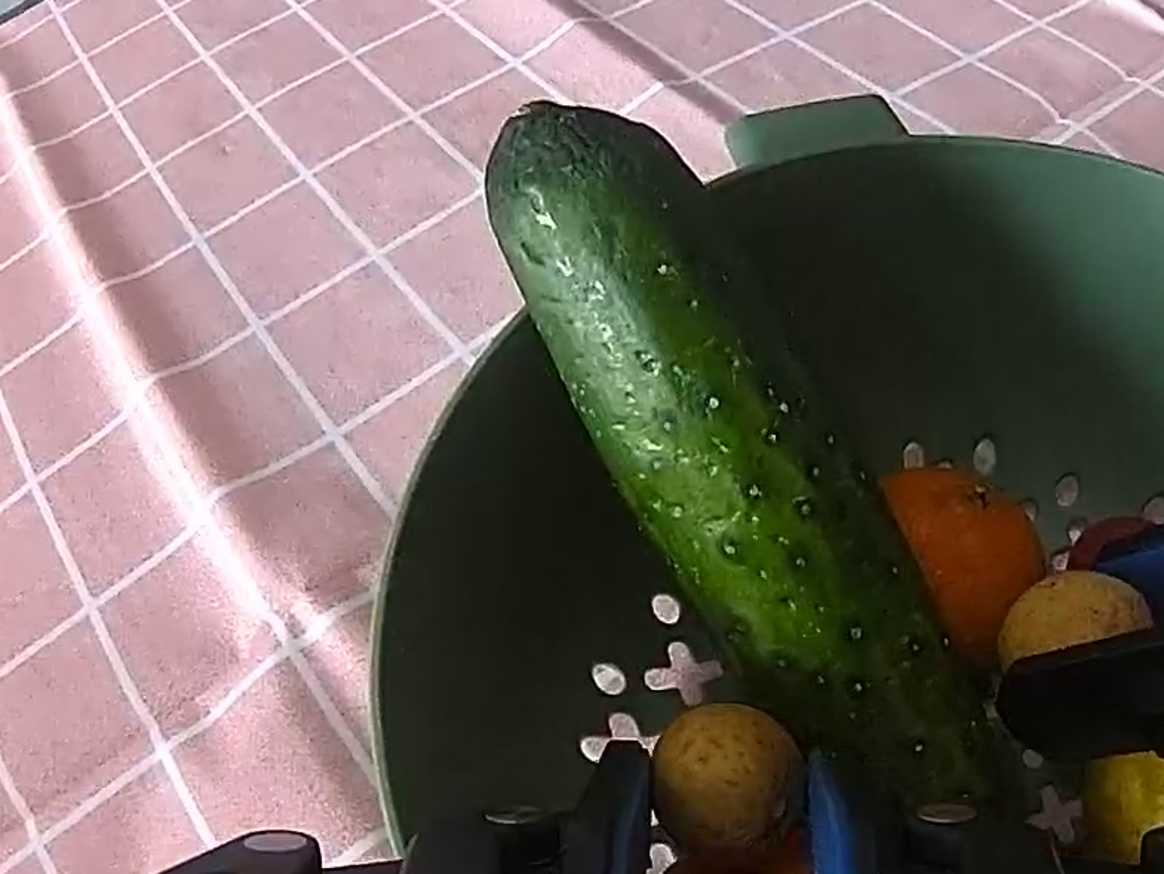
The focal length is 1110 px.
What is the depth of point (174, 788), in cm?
21.1
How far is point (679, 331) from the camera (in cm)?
15.3
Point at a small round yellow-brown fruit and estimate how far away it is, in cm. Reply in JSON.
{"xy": [722, 763], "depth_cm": 14.7}
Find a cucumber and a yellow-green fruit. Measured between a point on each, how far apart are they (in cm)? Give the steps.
Cucumber: at (715, 435), depth: about 15.7 cm
Yellow-green fruit: at (1135, 790), depth: about 17.1 cm
Difference in the image plane: about 8.9 cm
Depth difference = 17.1 - 15.7 = 1.4 cm
Total distance = sqrt(difference in the image plane^2 + depth difference^2) = sqrt(8.9^2 + 1.4^2) = 9.0 cm
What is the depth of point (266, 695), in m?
0.221
